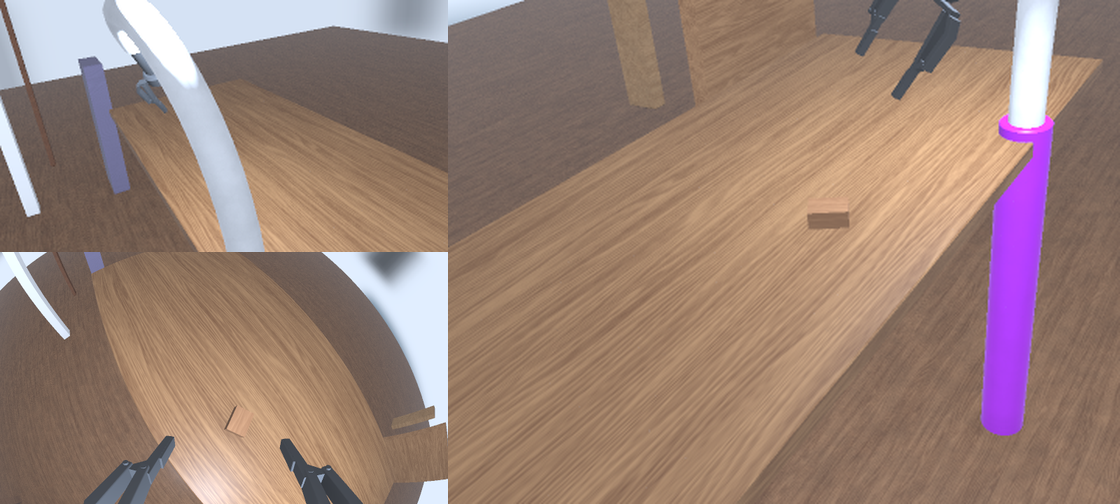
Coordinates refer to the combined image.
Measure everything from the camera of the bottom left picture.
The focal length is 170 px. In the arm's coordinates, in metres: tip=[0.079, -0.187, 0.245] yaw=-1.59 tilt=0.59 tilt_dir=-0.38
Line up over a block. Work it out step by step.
Block: at (239, 421)
Spot straight below the gripper: (203, 441)
Error right in the image: about 0.075 m
Error up in the image: about 0.045 m
Image right, in the arm's axes = (cos(yaw), sin(yaw)) = (cos(-1.59), sin(-1.59)) = (-0.019, -1.000)
Image up, in the arm's axes = (-sin(yaw), cos(yaw)) = (1.000, -0.019)
Move = error right * image right + error up * image up = 0.075 * (-0.019, -1.000) + 0.045 * (1.000, -0.019) = (0.044, -0.076) m
Target = tip + move = (0.079, -0.187) + (0.044, -0.076) = (0.123, -0.263) m
Distance to move = sqrt(0.044^2 + (-0.076)^2) = 0.088 m
Lined up already (within 0.02 m)? 0.088 >= 0.02, so no
